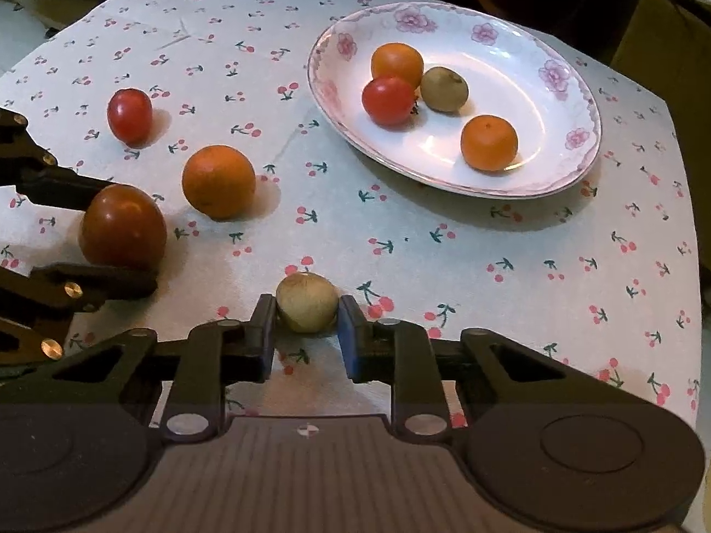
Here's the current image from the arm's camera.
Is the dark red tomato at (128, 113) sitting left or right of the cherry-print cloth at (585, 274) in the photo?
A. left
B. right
A
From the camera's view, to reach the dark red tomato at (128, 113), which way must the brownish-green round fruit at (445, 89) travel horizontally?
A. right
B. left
B
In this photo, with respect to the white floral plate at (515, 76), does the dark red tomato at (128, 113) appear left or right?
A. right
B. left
B
